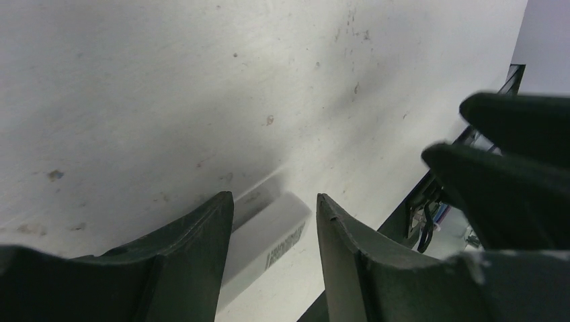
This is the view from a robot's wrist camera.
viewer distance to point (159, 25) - 10.3 centimetres
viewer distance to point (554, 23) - 45.8 centimetres
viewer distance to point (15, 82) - 8.2 centimetres
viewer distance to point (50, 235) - 10.2 centimetres
